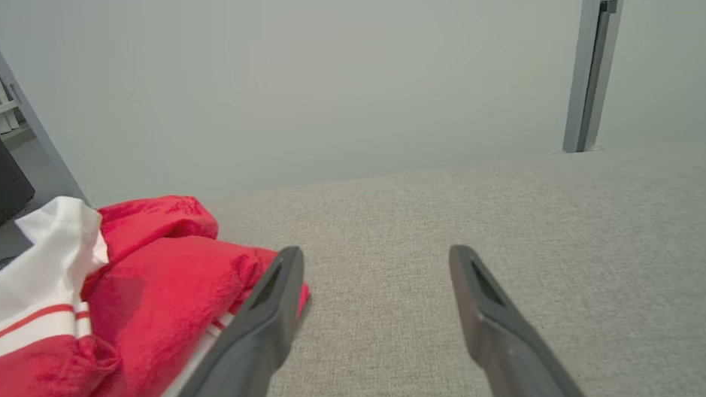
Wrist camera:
Between the surface at (x=665, y=65) and the surface at (x=153, y=299), how far is it? Give it in cm. 80.9
If you measured straight from the surface at (x=116, y=345) to the surface at (x=431, y=276) with a ruler, what would you get? Give it in cm. 18.6
Guess how far the surface at (x=665, y=65) is from the lens. Give it in cm. 59.5
ok so the surface at (x=116, y=345) and the surface at (x=360, y=314), which one is further away from the camera in this shot surface at (x=360, y=314)
Checking: how far is the surface at (x=43, y=41) from my camera right now? Give it in cm. 66.6
How far away from the viewer does the surface at (x=431, y=276) sit? Give it in cm. 25.2
From the camera's point of view, is the surface at (x=414, y=163) or the surface at (x=153, y=299) farther away? surface at (x=414, y=163)
